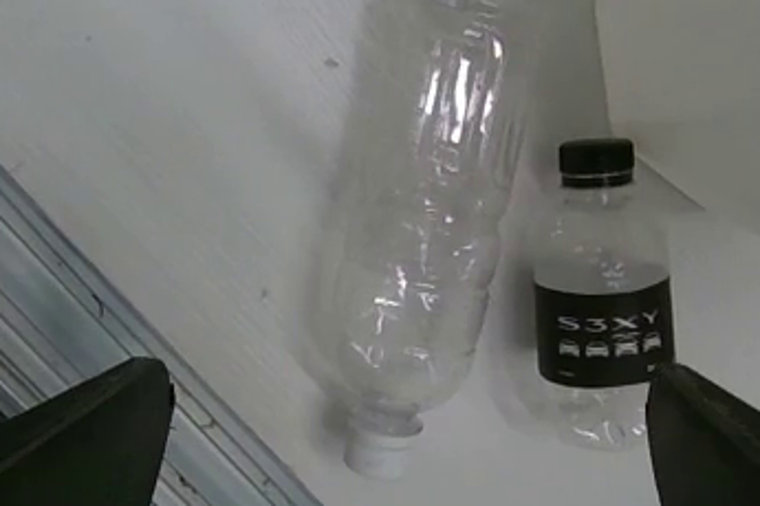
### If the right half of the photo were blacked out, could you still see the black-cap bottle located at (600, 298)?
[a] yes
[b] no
[b] no

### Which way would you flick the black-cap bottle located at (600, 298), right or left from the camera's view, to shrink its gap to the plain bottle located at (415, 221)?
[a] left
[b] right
[a] left

